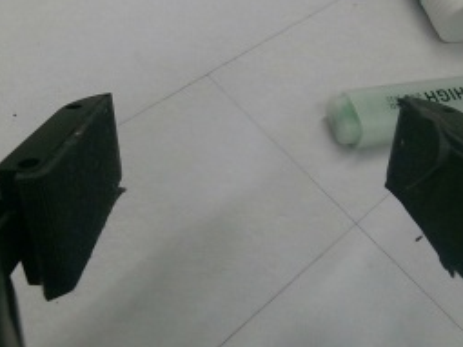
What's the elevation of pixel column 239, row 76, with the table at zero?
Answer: It's 0.0 in up.
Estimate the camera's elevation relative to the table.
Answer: It's 5.5 in up.
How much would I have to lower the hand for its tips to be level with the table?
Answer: I'd estimate 1.9 in.
